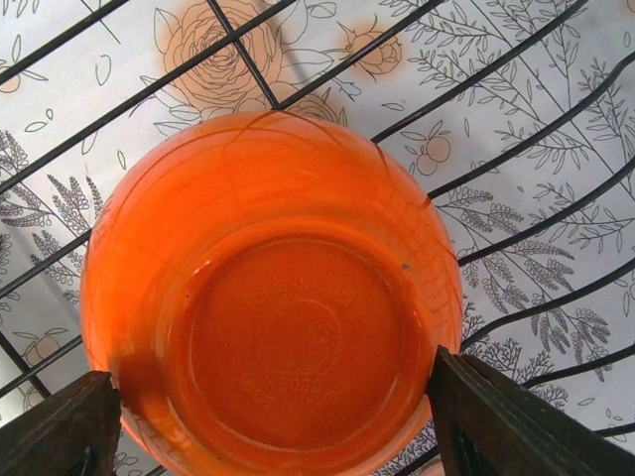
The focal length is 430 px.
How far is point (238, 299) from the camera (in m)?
0.086
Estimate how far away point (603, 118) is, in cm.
16.9
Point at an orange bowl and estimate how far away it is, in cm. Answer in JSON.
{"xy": [273, 287], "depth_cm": 8.6}
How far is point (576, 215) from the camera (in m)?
0.172
